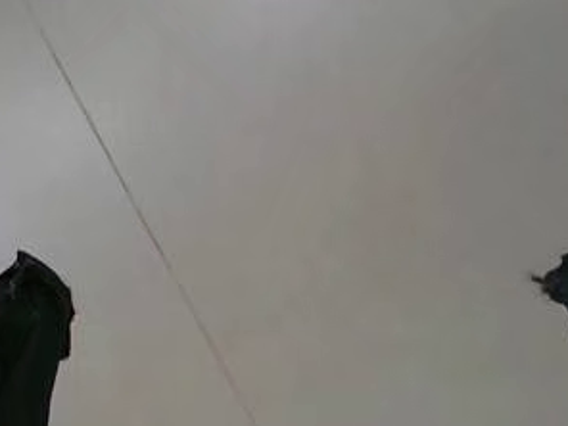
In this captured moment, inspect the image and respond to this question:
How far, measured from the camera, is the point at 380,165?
1.744 ft

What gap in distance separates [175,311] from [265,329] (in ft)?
0.279

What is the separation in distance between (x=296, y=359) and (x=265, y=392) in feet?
0.142

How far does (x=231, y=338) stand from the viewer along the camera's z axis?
619mm

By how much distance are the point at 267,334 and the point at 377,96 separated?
0.203m

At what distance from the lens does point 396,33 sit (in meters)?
0.513

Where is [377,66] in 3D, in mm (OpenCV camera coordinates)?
(62, -99, 522)

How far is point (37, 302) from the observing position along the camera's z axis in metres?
0.093

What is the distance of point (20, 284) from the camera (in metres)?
0.093

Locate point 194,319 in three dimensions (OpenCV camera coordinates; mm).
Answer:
(-72, 86, 634)

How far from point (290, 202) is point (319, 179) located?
30 mm

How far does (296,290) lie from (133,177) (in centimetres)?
16.7

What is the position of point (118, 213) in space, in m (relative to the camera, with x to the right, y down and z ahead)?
(-0.139, 0.000, 0.652)

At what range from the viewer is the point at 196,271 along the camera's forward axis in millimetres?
623

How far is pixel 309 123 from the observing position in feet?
1.807

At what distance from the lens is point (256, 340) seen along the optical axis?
608 millimetres

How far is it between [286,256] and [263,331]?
0.066 meters

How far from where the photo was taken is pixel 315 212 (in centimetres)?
56.1
